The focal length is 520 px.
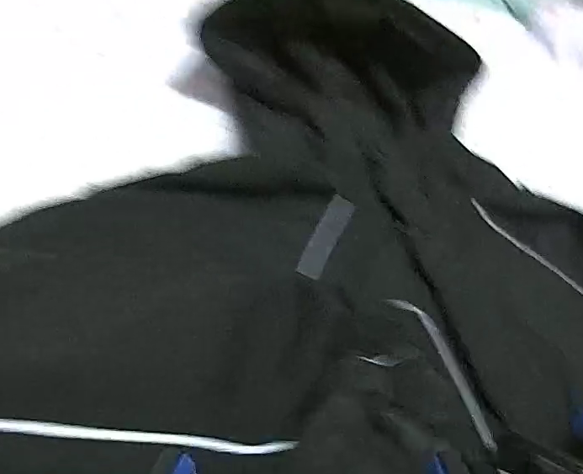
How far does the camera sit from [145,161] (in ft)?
1.15

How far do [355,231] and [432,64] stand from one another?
25.0 cm

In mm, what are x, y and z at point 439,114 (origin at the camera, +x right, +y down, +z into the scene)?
(128, -111, 438)

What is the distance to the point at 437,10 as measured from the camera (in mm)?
775

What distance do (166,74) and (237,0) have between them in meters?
0.09

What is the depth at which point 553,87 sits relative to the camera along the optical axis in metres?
0.70

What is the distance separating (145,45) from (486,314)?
387mm

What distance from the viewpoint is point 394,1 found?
1.478ft

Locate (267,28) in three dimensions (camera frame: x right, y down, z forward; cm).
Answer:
(-2.3, -19.5, 45.6)

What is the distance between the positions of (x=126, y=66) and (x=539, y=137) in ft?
1.49

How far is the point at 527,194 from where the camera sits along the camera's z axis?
40.0cm

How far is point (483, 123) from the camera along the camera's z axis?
1.764 ft

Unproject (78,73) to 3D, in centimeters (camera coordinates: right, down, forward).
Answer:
(-18.4, -14.7, 41.1)

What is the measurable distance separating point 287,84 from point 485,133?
23.7 centimetres

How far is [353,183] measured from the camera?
13.80 inches

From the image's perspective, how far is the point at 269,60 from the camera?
0.43m

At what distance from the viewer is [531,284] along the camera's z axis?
325mm

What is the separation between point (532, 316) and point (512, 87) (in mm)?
453
